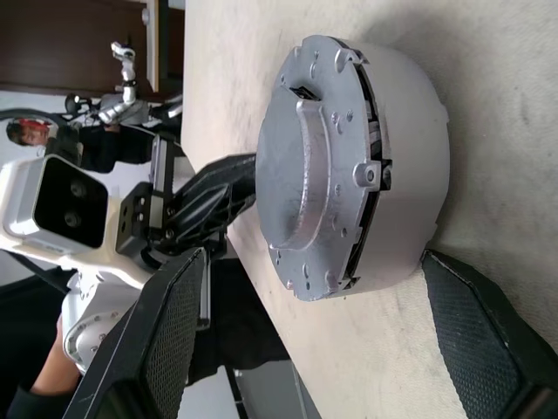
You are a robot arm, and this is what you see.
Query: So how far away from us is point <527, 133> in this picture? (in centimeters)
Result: 7.9 cm
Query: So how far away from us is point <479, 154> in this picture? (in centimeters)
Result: 8.9 cm
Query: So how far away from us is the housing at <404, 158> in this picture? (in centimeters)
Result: 8.3 cm
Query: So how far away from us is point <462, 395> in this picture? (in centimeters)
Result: 7.6 cm
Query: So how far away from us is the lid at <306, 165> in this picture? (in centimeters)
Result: 9.5 cm
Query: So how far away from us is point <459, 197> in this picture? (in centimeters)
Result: 9.5 cm
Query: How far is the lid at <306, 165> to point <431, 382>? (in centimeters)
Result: 8.0 cm
